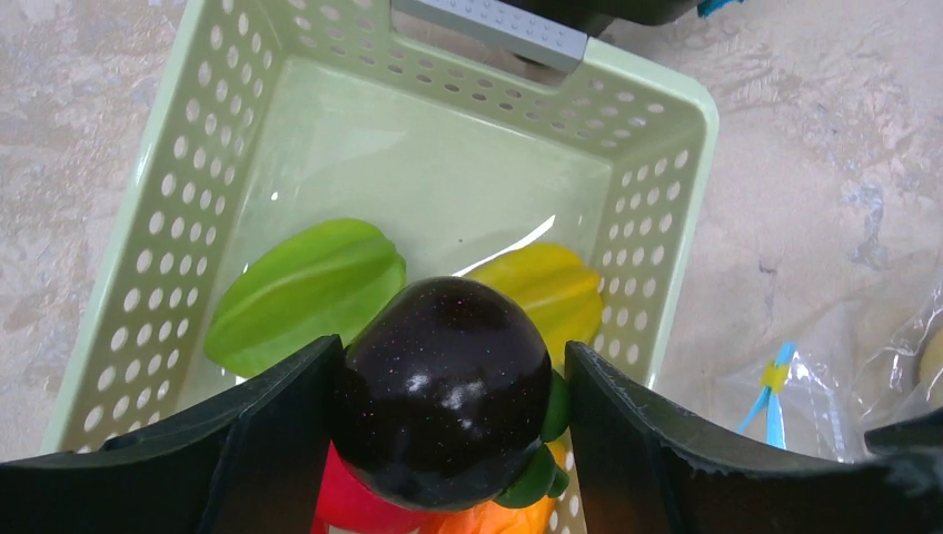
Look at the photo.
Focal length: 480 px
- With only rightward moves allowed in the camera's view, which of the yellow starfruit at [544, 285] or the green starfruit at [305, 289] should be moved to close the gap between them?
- the green starfruit
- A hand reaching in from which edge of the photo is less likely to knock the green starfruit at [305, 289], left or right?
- right
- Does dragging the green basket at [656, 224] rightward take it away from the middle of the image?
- yes
